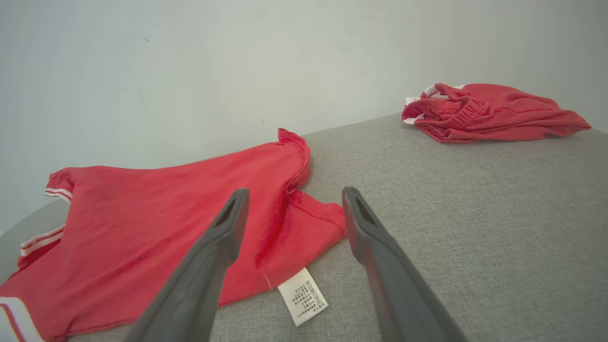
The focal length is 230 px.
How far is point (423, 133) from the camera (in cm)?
32.2
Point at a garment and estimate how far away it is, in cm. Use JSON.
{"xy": [89, 278], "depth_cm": 21.1}
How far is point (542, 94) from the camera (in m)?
0.545
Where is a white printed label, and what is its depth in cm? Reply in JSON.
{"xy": [302, 297], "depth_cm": 16.9}
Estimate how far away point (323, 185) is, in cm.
26.9
